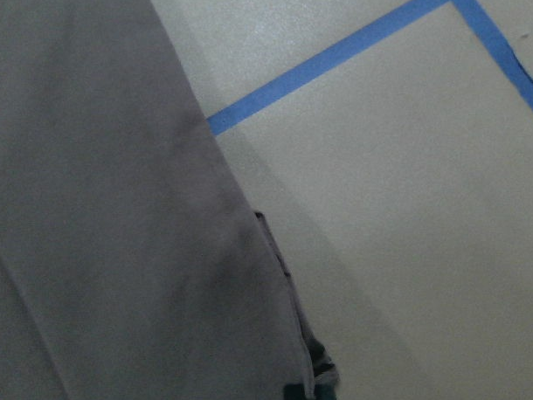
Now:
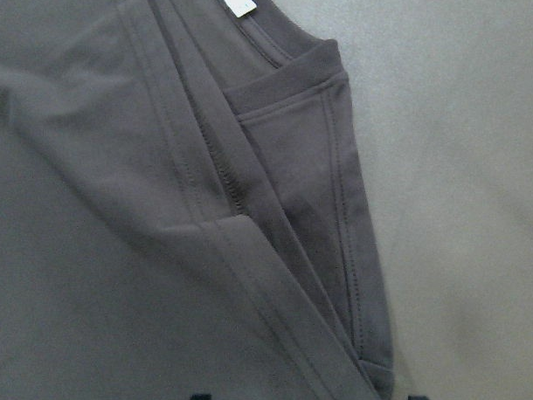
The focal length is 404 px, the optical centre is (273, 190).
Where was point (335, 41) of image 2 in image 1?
out of view
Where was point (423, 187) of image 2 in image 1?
out of view
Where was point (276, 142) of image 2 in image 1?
out of view
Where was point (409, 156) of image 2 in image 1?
out of view
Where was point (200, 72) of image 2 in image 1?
out of view
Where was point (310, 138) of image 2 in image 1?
out of view
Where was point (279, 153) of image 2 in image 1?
out of view
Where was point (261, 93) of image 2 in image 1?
out of view
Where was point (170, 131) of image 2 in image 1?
out of view
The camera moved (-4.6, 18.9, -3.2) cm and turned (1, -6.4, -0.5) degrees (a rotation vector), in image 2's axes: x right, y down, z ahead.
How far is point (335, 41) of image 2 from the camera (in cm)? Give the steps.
In image 1: out of view, so can't triangulate
Depth ≈ 20.3 cm
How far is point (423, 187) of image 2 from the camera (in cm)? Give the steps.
In image 1: out of view, so can't triangulate
Depth ≈ 18.3 cm
